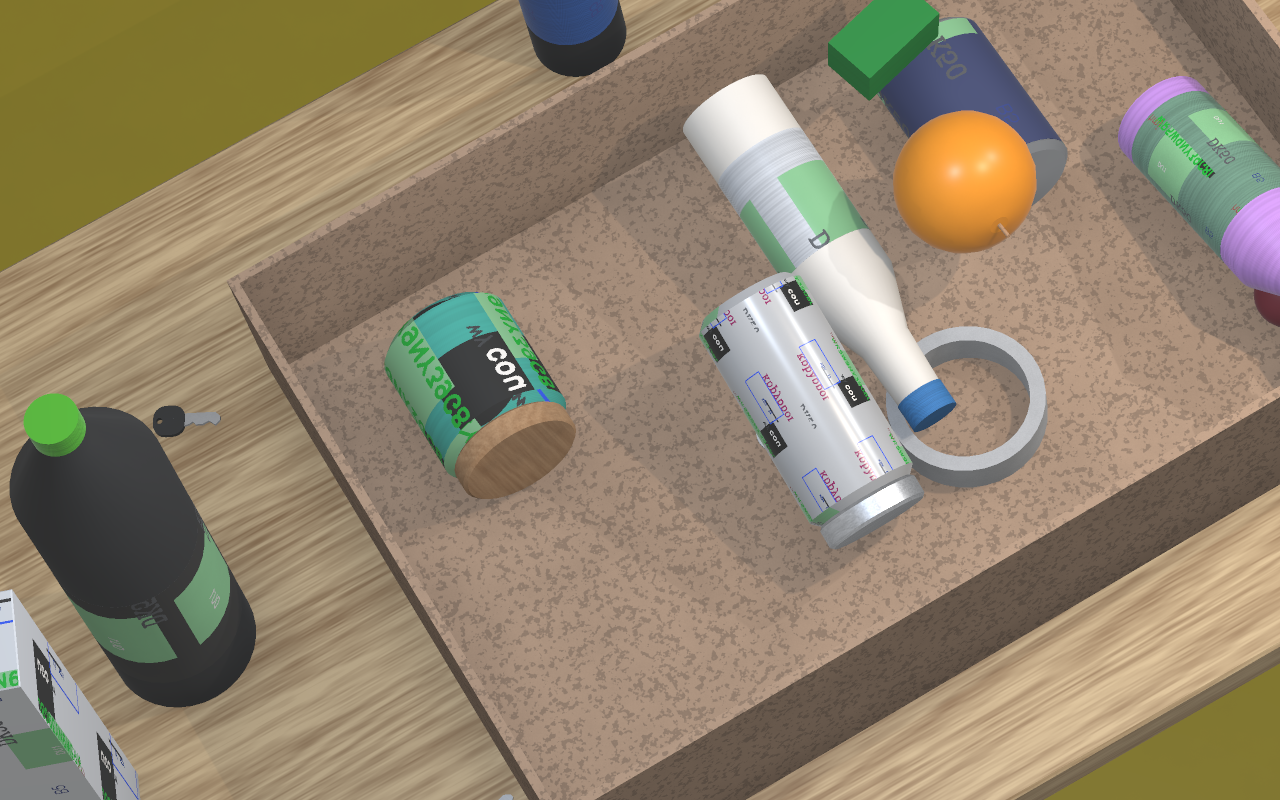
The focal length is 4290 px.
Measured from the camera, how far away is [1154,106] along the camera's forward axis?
2.543 meters

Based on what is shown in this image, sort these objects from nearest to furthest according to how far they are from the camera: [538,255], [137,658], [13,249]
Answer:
1. [137,658]
2. [538,255]
3. [13,249]

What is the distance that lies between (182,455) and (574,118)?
317 mm

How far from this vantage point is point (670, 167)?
2.654 meters

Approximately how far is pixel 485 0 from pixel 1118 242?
104.2 centimetres

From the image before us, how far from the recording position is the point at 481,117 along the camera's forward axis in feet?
8.829

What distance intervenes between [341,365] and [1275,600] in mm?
585

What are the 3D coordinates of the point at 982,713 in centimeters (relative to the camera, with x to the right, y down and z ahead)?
(19.8, 18.1, 247.7)

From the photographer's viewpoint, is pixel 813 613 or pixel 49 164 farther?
pixel 49 164

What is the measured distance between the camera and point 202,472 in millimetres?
2610

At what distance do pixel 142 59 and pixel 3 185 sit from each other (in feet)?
0.511

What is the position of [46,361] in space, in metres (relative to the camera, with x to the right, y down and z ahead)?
(-0.367, -0.024, 2.658)

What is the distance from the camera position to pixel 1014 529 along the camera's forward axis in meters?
2.520

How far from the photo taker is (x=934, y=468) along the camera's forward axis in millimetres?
2522

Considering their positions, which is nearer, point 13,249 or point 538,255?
point 538,255

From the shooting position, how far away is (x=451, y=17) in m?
3.516

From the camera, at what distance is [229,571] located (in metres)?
2.505
